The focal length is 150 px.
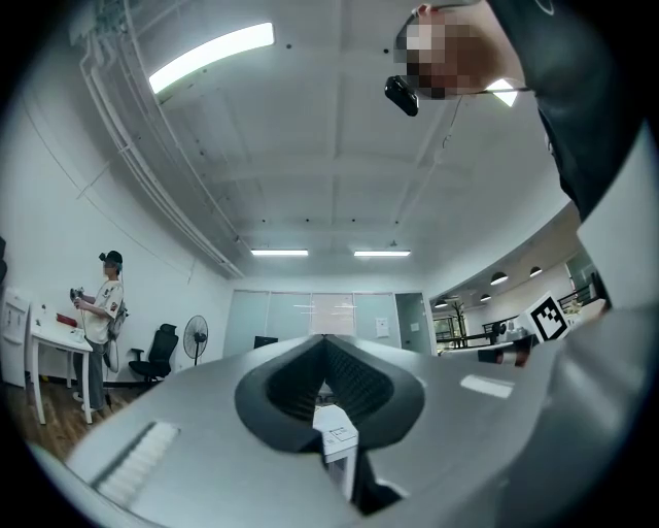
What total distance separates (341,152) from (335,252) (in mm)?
2944

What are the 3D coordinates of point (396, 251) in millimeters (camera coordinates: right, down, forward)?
(1549, -244, 3299)

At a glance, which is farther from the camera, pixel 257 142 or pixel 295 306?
pixel 295 306

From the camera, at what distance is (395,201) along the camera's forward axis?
10.333 ft

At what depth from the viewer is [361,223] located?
12.412ft

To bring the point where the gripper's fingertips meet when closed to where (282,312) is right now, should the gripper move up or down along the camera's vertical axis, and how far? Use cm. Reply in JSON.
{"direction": "down", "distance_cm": 130.0}

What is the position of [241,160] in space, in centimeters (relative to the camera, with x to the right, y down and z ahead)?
(-156.1, -184.1, 230.3)

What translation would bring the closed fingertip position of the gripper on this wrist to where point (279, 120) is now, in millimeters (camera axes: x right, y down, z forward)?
(-729, -2178, 1676)

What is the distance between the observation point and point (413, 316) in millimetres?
4425

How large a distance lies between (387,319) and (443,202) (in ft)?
10.640

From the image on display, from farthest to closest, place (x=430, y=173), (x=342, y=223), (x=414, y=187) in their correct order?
1. (x=342, y=223)
2. (x=414, y=187)
3. (x=430, y=173)

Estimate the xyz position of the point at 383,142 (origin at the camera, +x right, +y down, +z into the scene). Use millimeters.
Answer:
(912, -1950, 2092)

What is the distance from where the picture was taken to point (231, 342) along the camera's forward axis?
3468 mm

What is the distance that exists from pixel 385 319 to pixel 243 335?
3.815 meters

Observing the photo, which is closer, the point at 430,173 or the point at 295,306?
the point at 430,173

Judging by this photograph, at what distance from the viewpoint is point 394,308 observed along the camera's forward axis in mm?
4025

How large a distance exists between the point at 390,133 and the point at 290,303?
14.047 ft

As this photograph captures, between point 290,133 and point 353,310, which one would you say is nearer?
point 290,133

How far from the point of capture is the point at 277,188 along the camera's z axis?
2.909m

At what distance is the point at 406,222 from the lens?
3666 mm

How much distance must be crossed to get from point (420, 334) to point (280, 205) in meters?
5.188

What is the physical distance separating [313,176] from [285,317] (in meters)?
3.376

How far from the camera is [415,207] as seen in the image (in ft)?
10.644

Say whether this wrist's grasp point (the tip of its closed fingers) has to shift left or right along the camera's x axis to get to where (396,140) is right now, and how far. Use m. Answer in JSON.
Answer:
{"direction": "right", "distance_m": 1.117}

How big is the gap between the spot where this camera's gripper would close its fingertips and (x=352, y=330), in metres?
4.068

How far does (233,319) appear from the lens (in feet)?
12.371

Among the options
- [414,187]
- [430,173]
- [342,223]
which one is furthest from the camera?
[342,223]
